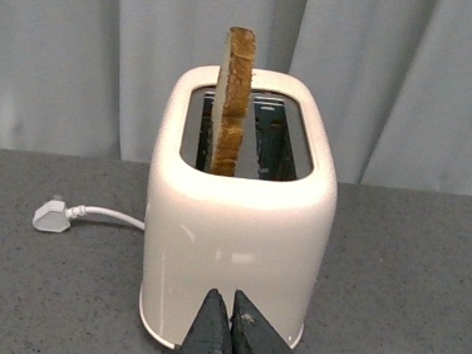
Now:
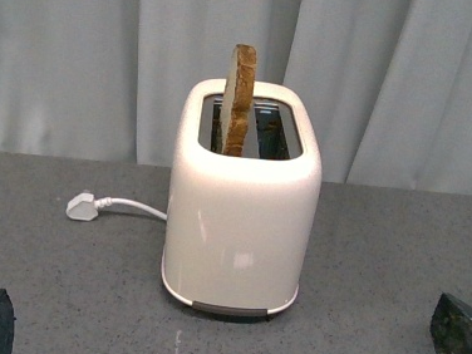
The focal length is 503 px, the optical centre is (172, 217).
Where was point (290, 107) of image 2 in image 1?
[298, 103]
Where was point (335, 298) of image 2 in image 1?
[348, 333]
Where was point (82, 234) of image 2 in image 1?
[50, 249]
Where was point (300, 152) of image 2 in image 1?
[310, 168]
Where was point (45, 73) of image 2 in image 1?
[13, 56]
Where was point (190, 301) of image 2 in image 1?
[171, 345]
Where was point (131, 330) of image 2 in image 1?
out of view
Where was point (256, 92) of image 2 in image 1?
[257, 84]
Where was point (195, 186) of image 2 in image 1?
[176, 210]
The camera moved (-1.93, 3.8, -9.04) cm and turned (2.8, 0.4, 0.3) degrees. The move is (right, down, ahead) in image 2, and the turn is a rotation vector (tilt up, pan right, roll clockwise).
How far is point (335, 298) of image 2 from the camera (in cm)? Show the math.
Same point in image 1: (348, 333)
Lens distortion: small
Without the rotation = (348, 333) rotated by (-2.8, -0.4, -0.3) degrees = (347, 358)
Parallax in y = 358 - 298 = 60 px
Pixels from centre = 358 - 217 = 141 px
Depth = (focal length * move down - pixels from centre * move ahead) / parallax = (503 * 3.8 - 141 * (-9.04)) / 60 = (1911.4 - (-1274.64)) / 60 = 3186.04 / 60 = 53.1 cm
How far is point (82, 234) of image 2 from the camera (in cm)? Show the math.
Same point in image 1: (50, 249)
Lens distortion: small
Without the rotation = (50, 249) rotated by (-2.8, -0.4, -0.3) degrees = (46, 275)
Parallax in y = 275 - 234 = 41 px
Pixels from centre = 275 - 217 = 58 px
Depth = (focal length * move down - pixels from centre * move ahead) / parallax = (503 * 3.8 - 58 * (-9.04)) / 41 = (1911.4 - (-524.32)) / 41 = 2435.72 / 41 = 59.4 cm
